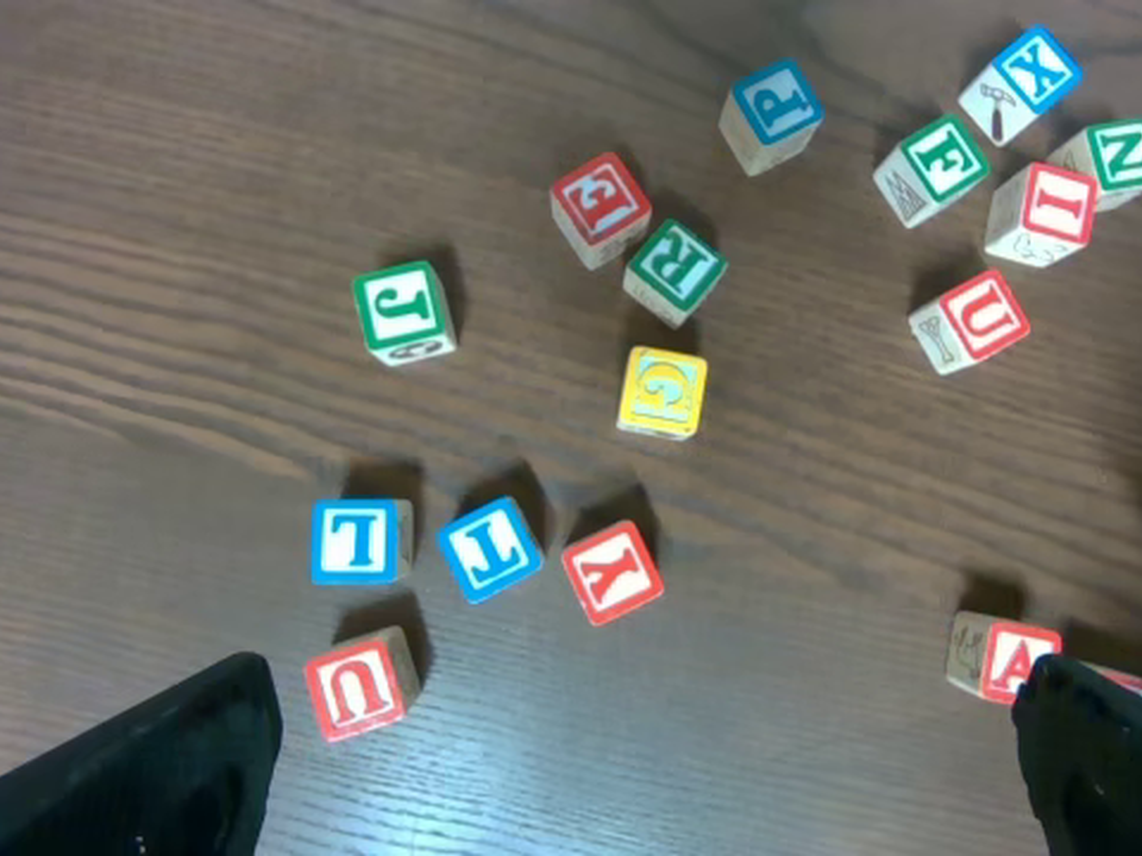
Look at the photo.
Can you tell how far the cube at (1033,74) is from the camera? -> 31.9 cm, roughly.
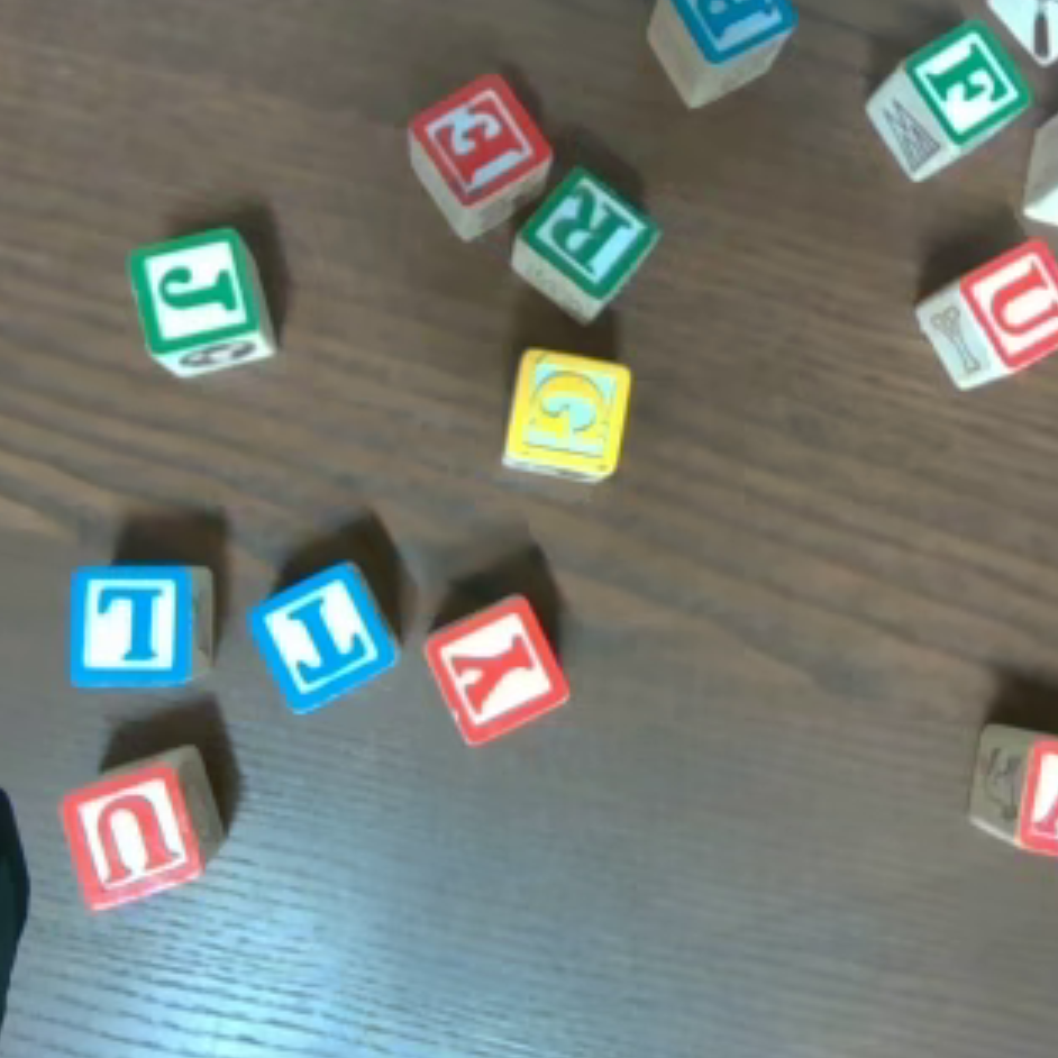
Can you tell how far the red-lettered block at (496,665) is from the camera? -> 28.6 cm, roughly.
